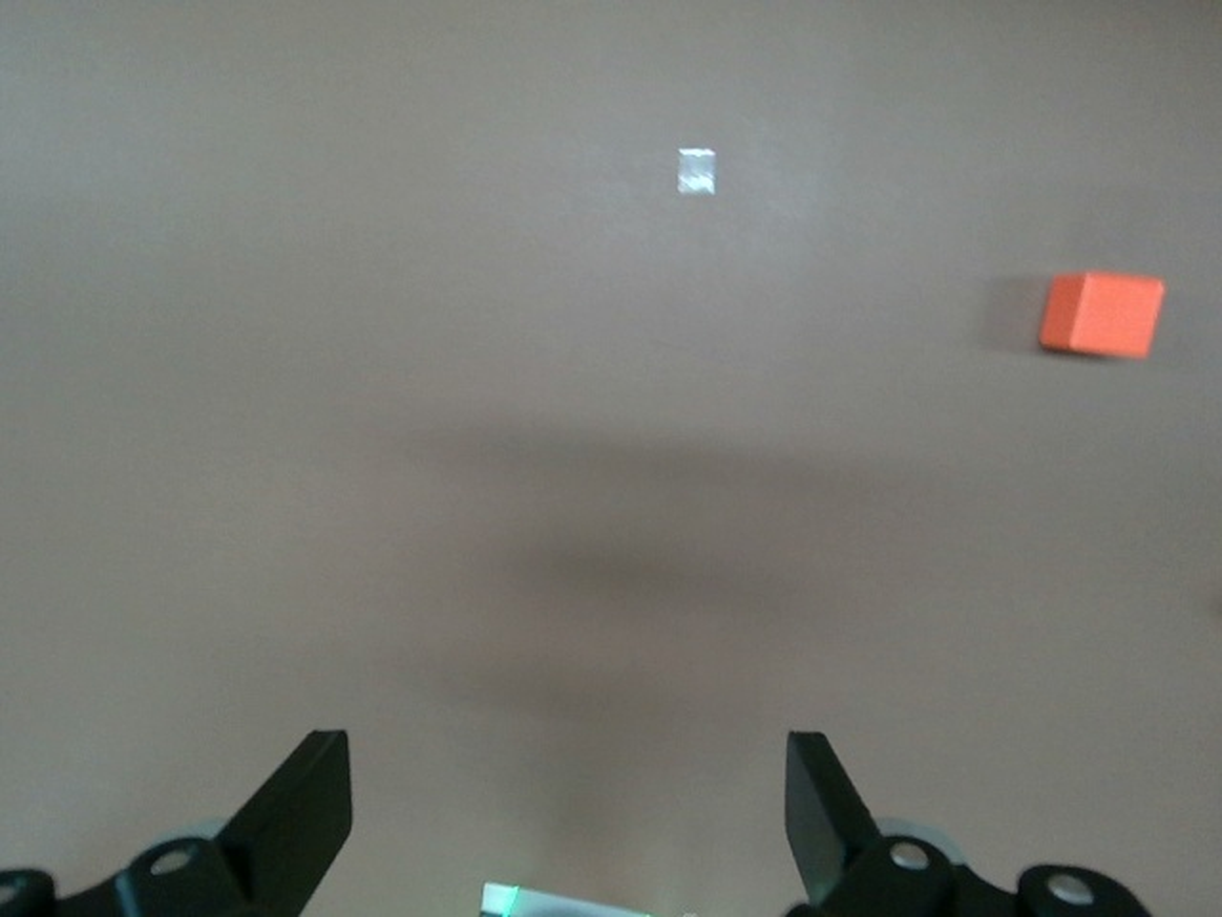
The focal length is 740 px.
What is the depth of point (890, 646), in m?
0.596
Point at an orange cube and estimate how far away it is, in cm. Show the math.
Location: (1100, 314)
Endpoints: (1097, 354), (1106, 274)
Span in the image = √((1106 - 1097)² + (354 - 274)²) = 81 px
True span ≈ 5.1 cm
Distance from the camera = focal length × true span / span in the image = 740 × 5.1 / 81 = 46.6 cm
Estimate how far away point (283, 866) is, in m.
0.121
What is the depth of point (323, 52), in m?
0.535
